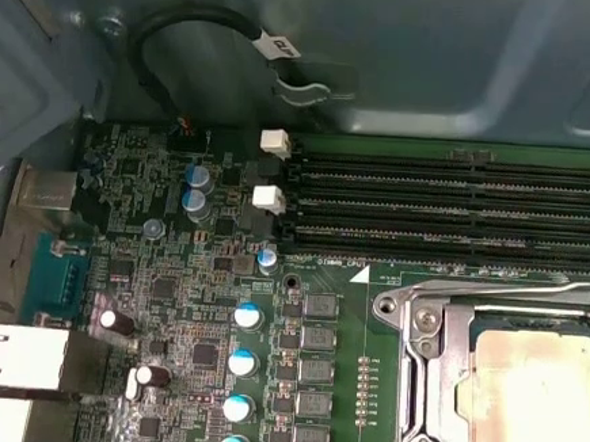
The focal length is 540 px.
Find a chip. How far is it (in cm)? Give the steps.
Position in the image: (323, 307)
Endpoints: (304, 306), (338, 306)
Apparent size = 338 - 304 = 34 px
Actual size ≈ 1.1 cm
Depth = focal length × actual size / apparent size = 540 × 1.1 / 34 = 17.5 cm
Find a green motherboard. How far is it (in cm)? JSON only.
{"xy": [181, 282], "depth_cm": 18.3}
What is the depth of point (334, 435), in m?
0.170
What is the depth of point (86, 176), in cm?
18.9
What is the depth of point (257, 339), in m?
0.177
